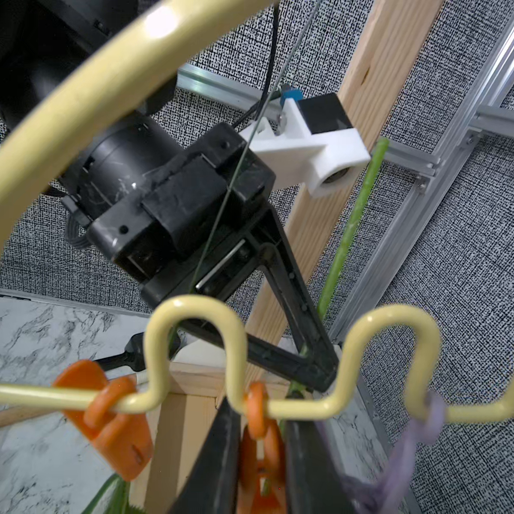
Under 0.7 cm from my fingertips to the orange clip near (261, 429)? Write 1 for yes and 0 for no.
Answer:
0
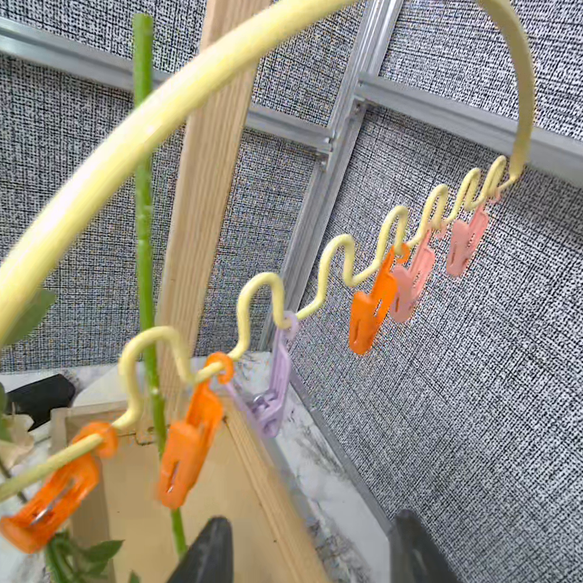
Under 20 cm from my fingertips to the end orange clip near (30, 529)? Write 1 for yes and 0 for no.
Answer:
1
